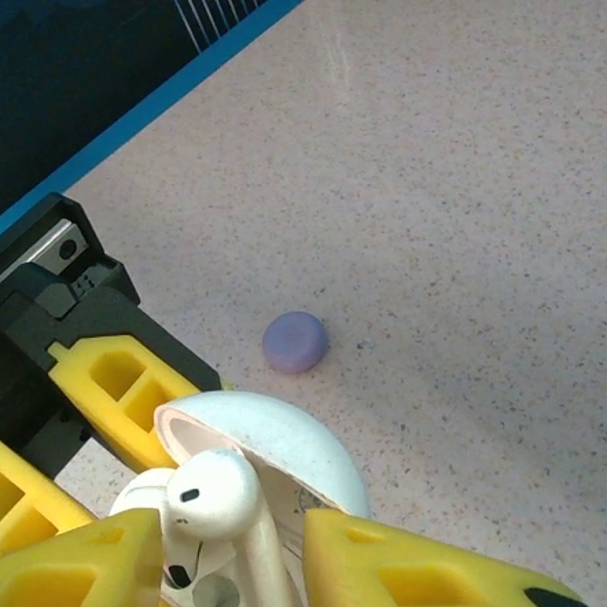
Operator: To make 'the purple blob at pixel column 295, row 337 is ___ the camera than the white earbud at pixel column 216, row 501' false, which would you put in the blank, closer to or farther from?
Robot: closer to
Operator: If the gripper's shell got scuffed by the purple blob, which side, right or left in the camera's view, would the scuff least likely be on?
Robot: left
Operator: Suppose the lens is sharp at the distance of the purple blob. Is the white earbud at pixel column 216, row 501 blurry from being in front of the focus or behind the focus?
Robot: in front of the focus
